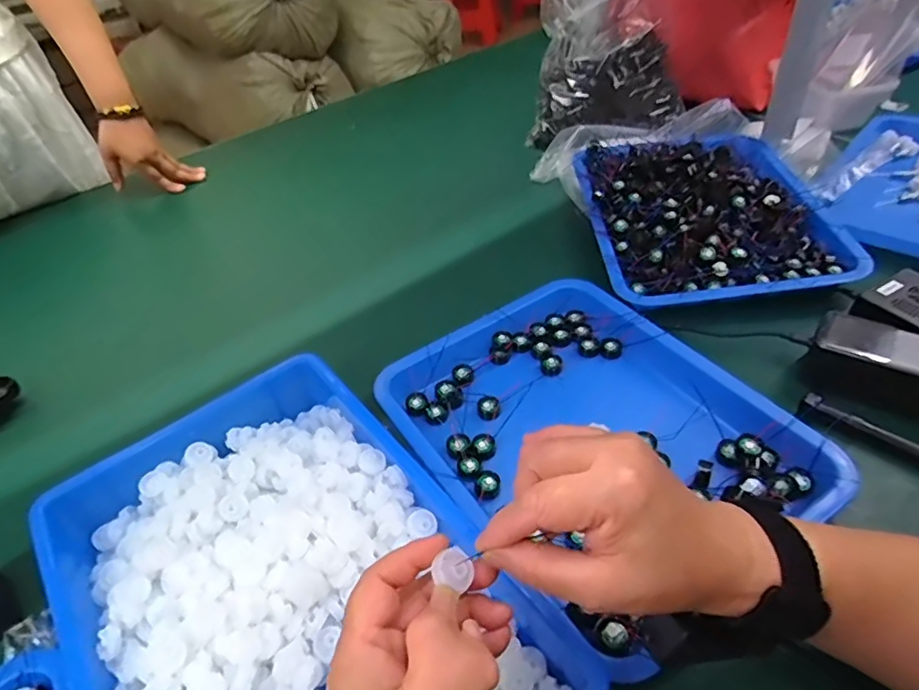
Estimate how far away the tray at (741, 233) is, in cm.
68.0
